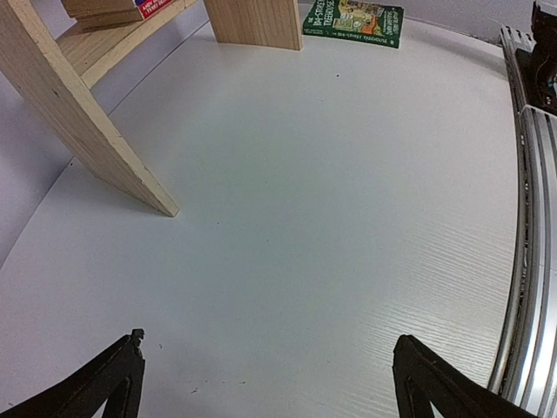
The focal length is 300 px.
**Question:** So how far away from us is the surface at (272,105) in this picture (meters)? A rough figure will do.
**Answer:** 0.44 m

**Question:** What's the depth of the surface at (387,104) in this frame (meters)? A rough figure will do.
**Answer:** 0.41 m

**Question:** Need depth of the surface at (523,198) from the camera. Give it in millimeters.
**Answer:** 292 mm

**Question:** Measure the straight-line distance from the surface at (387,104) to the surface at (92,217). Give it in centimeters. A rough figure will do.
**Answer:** 47 cm

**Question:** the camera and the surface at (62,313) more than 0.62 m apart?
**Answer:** Nope

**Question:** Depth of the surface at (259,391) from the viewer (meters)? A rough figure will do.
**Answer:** 0.25 m

